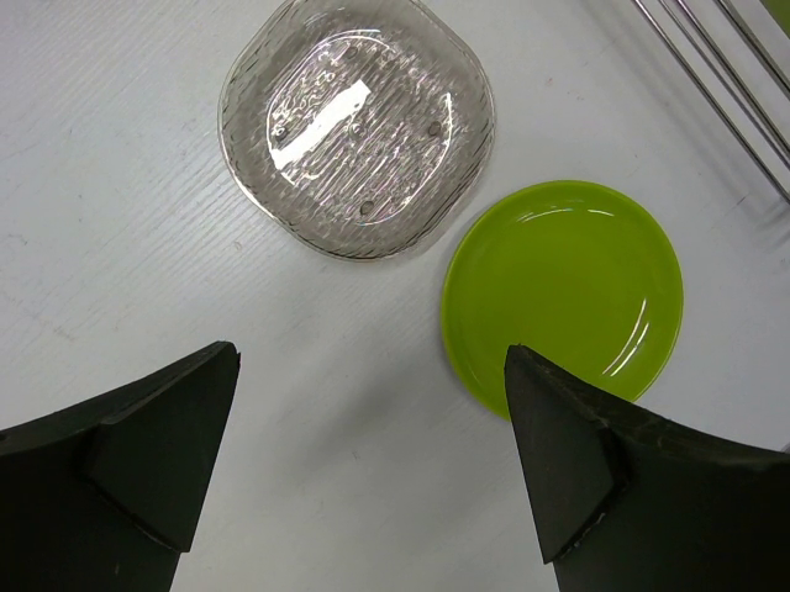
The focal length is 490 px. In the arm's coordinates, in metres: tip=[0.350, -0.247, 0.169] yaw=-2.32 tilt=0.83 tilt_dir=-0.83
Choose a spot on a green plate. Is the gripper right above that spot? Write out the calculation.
Green plate: pixel (565, 271)
Where the gripper would land: (356, 312)
Offset right in the image ≈ 0.130 m
Offset up in the image ≈ 0.026 m
Image right, in the arm's axes = (cos(yaw), sin(yaw)) = (cos(-2.32), sin(-2.32)) = (-0.681, -0.732)
Image up, in the arm's axes = (-sin(yaw), cos(yaw)) = (0.732, -0.681)
Move = offset right × image right + offset up × image up = 0.130 × (-0.681, -0.732) + 0.026 × (0.732, -0.681) = (-0.069, -0.113) m
Target = tip + move = (0.350, -0.247) + (-0.069, -0.113) = (0.281, -0.360) m
Length of the move = √((-0.069)² + (-0.113)²) = 0.132 m
Lined up (within 0.02 m)? 0.132 ≥ 0.02, so no
